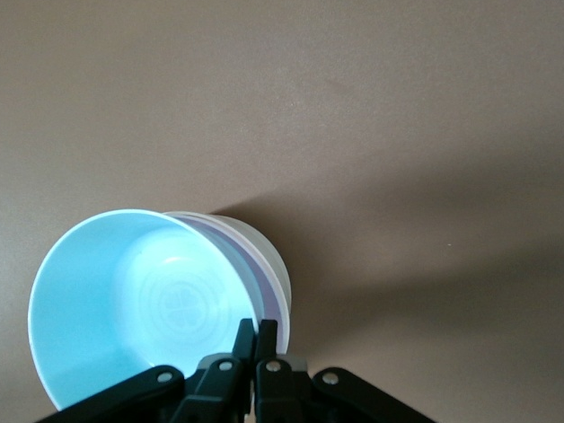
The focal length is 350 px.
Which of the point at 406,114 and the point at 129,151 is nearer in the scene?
the point at 406,114

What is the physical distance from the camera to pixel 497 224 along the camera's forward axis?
189 millimetres

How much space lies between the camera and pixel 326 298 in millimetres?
224

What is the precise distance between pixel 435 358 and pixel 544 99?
0.157 meters

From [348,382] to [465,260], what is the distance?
12.5 cm

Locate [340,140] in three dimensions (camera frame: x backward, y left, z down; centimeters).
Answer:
(-20.6, -3.5, -4.2)

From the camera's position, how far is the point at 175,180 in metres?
0.241

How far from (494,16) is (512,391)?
0.682 ft

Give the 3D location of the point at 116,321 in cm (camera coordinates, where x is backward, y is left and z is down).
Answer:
(-19.6, 9.4, 6.3)

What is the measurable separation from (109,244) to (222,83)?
11.9 centimetres

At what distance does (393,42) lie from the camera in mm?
189

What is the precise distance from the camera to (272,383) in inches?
4.22

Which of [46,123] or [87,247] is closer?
[87,247]

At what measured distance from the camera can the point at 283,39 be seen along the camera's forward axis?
0.206 metres

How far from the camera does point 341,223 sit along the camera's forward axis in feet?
0.701

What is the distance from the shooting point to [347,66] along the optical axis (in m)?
0.198

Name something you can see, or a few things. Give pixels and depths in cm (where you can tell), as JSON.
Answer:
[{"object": "pink bowl", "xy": [259, 286]}, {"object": "white bowl", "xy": [275, 268], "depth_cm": 20.2}]

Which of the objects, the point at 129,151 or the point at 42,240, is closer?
the point at 129,151
